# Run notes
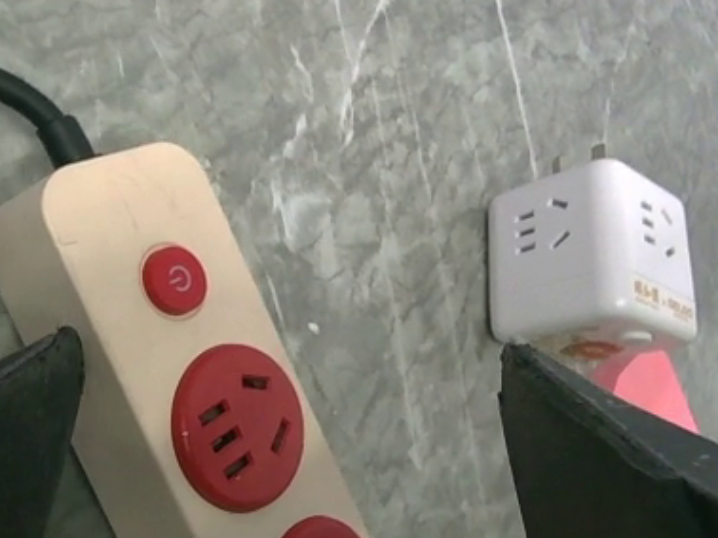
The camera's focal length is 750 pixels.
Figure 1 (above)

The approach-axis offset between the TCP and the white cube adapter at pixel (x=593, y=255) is 3 inches.
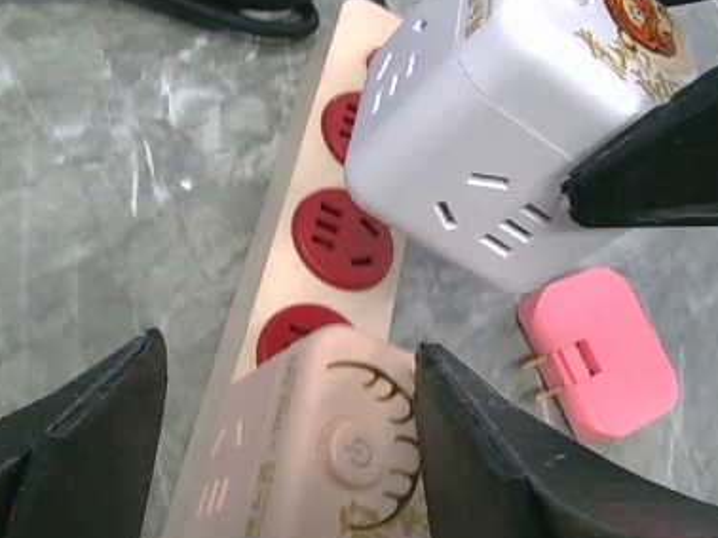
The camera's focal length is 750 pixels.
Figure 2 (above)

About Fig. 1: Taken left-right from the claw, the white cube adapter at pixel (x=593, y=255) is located 4 inches to the right.
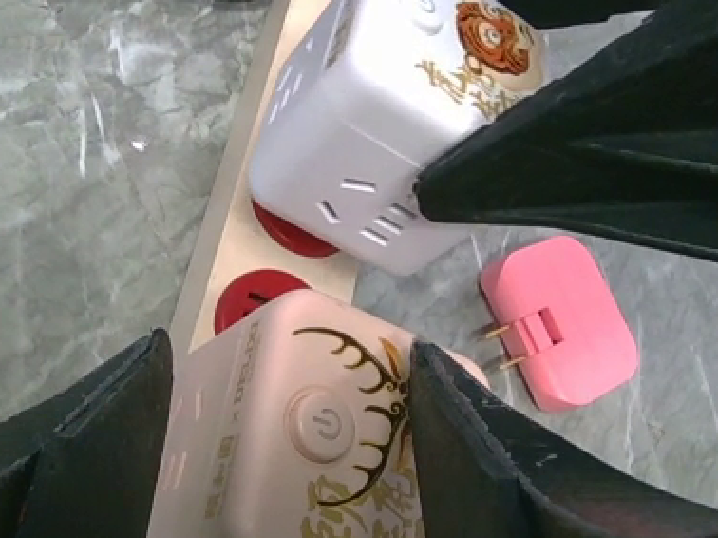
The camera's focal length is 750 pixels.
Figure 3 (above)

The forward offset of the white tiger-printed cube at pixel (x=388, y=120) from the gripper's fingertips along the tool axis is 2 inches.
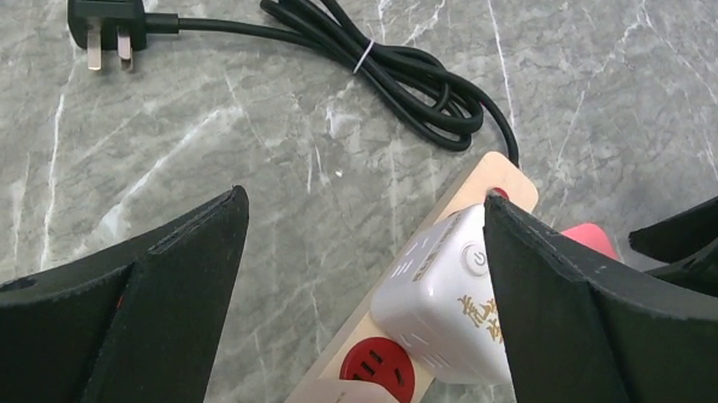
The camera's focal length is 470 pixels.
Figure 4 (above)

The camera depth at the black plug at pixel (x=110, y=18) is 9 inches.
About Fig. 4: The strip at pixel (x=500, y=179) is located 6 inches from the end effector's fingertips.
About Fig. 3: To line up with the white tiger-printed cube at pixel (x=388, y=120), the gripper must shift right.
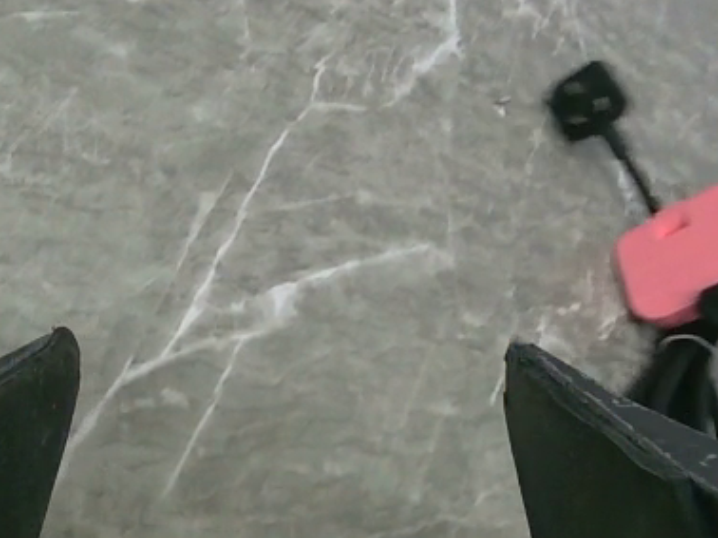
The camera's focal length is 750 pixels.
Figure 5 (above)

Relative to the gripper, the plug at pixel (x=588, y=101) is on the right.
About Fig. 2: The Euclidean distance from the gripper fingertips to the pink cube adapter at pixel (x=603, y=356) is 7 inches.
